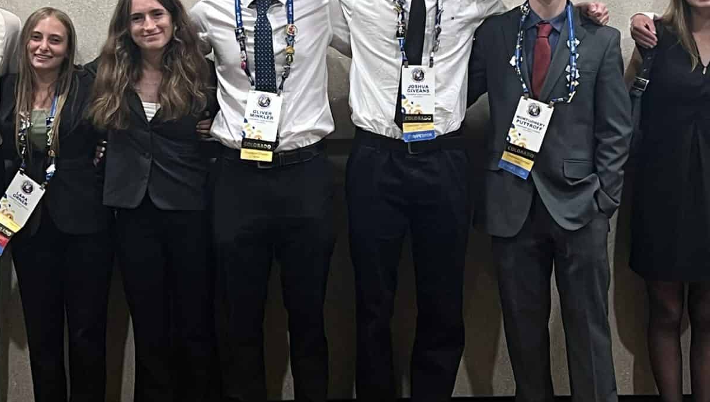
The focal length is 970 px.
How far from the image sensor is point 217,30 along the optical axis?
10.6 feet

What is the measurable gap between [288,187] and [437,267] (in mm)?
556

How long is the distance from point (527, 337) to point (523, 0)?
1304 mm

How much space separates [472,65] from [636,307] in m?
1.17

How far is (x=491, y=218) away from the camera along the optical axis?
126 inches

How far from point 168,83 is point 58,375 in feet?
3.53

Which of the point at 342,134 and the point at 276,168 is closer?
the point at 276,168

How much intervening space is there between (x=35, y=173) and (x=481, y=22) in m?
1.57

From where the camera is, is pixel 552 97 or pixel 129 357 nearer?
pixel 552 97

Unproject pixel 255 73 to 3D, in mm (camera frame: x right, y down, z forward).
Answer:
(-319, -412, 3174)

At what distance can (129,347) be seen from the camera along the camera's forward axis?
12.2ft

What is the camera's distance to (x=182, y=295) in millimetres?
3252

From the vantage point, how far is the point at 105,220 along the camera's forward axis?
3281 mm

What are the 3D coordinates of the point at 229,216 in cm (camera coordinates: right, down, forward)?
(-40, 5, 316)

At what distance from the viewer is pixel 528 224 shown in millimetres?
3177

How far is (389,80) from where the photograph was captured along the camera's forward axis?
3.17 m

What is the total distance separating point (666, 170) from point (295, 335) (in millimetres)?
1371

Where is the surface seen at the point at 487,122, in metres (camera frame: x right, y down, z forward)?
(0.49, -0.29, 3.58)

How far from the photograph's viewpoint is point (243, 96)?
3.18m

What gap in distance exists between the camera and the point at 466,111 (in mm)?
3526
